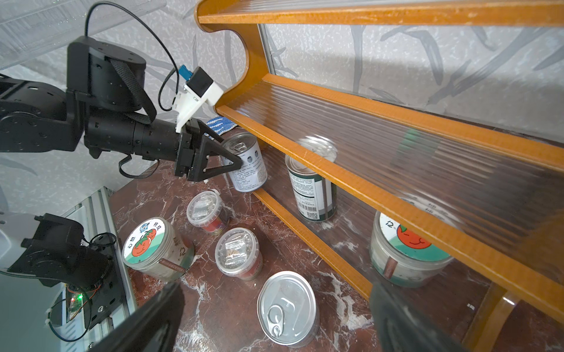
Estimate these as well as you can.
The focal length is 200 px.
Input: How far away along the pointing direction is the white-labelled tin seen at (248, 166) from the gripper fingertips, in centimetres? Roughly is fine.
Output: 28
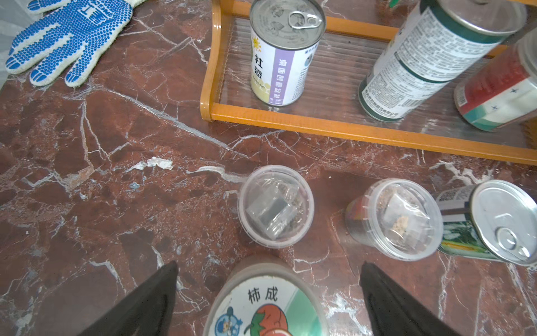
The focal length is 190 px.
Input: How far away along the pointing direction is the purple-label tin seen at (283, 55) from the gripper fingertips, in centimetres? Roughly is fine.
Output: 14
